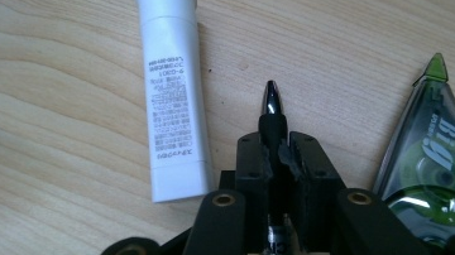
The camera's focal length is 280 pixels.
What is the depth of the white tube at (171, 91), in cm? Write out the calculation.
Real span: about 2.0 cm
Edges: (146, 93), (201, 89)
Apparent span = sqrt((201 - 146)^2 + (93 - 89)^2) = 55 px
Distance from the camera = focal length * real span / apparent span = 280 * 2.0 / 55 = 10.2 cm
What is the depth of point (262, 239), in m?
0.073
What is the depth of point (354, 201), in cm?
6.7
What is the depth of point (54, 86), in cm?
12.8
